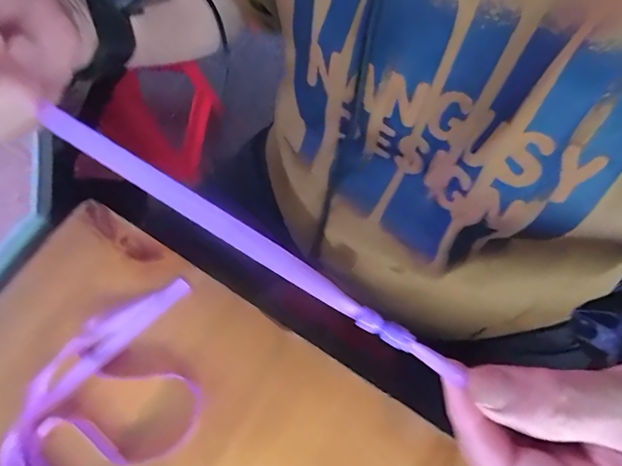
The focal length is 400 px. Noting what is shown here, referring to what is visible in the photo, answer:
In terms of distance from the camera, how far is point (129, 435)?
0.799 feet

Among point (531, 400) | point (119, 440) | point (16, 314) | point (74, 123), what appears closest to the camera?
point (531, 400)

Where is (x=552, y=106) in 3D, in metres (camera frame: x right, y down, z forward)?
(0.107, -0.057, 0.179)

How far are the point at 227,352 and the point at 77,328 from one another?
0.103 meters

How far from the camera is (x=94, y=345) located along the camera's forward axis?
0.829 feet

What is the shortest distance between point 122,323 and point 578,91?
27.8cm

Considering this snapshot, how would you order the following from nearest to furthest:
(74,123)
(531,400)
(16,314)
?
(531,400), (74,123), (16,314)

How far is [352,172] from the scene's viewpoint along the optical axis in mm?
282

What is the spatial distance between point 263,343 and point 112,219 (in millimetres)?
141

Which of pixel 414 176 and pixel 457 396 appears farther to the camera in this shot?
pixel 414 176

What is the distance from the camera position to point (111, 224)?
288mm

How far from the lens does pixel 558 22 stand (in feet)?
0.564

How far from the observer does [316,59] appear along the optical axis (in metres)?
0.239

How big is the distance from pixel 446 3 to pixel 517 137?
7.1 cm

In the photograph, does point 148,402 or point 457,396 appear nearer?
point 457,396

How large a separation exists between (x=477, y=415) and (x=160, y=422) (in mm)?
187

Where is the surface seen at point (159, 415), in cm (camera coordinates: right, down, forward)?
(-9.2, 11.1, 24.5)

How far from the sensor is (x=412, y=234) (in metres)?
0.263

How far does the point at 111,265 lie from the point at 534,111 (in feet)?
0.881

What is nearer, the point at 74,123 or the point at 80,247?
the point at 74,123

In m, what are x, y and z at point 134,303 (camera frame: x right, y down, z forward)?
(-0.116, 0.047, 0.266)

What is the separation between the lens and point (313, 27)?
23.0 cm

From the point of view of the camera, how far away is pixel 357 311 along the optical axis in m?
0.157
